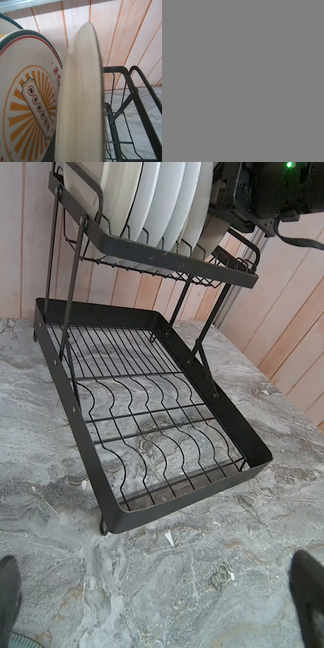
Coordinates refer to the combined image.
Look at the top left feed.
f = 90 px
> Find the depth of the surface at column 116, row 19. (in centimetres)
About 25.6 centimetres.
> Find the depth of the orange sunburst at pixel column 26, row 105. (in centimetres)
About 8.6 centimetres.
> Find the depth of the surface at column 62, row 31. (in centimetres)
About 25.1 centimetres.
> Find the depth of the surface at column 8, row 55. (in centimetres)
About 6.0 centimetres.
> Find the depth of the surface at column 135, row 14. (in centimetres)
About 25.5 centimetres.
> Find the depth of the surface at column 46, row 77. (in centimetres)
About 12.7 centimetres.
